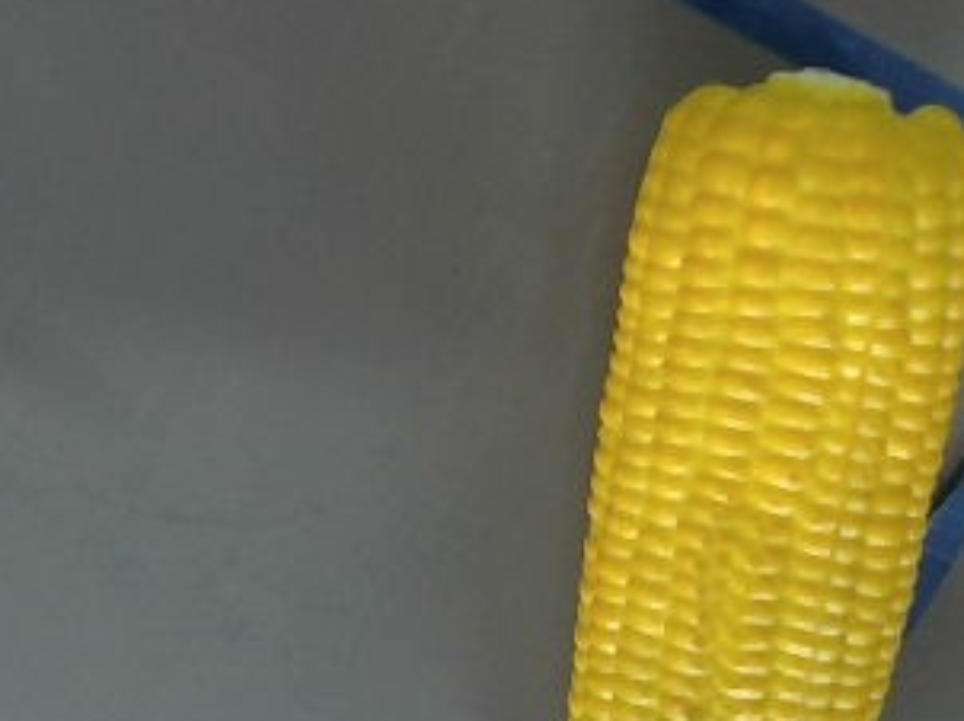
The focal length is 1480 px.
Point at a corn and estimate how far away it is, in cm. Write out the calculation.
Position in the image: (805, 231)
Edges: (586, 566), (904, 618)
Span in pixels = √((904 - 586)² + (618 - 566)²) = 322 px
Actual span ≈ 4.8 cm
Distance = focal length · actual span / span in pixels = 1480 · 4.8 / 322 = 22.1 cm
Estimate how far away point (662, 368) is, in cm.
22.1
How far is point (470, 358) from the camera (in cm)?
25.4
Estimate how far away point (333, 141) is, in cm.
24.9
